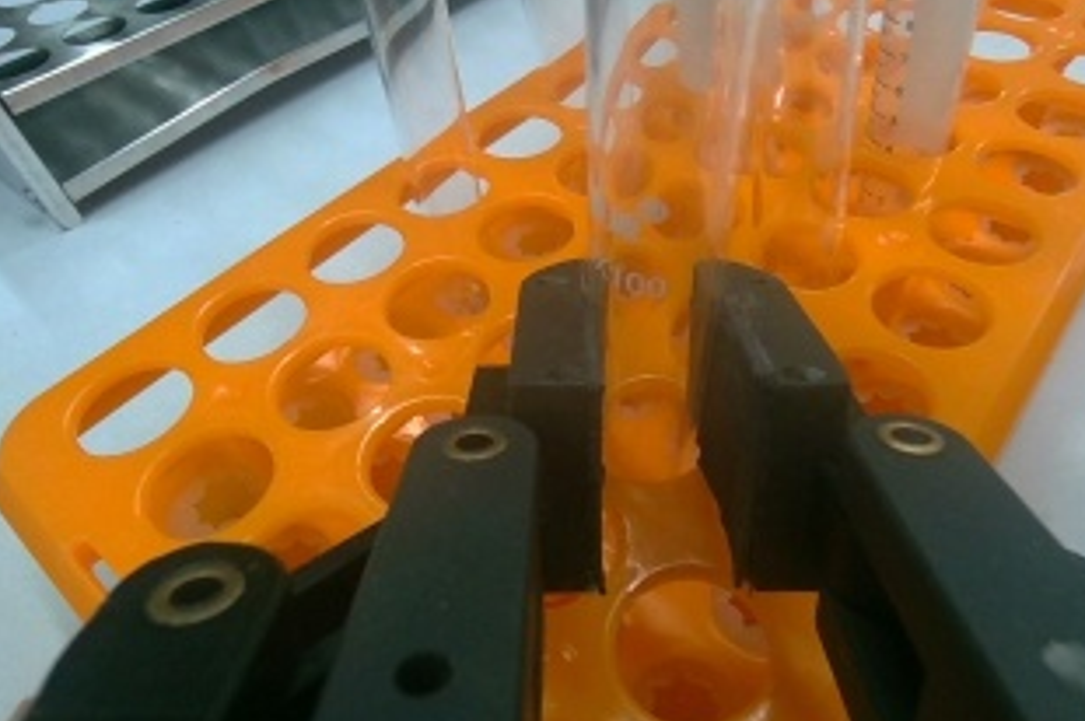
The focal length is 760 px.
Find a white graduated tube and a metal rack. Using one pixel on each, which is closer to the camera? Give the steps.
White graduated tube: pixel (918, 47), depth ≈ 13.6 cm
Metal rack: pixel (78, 29), depth ≈ 22.8 cm
Compare the depths: 13.6 < 22.8
Answer: white graduated tube
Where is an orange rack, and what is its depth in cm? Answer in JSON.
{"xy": [229, 432], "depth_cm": 11.3}
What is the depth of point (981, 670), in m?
0.05
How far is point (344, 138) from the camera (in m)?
0.26
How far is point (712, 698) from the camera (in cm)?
7.9
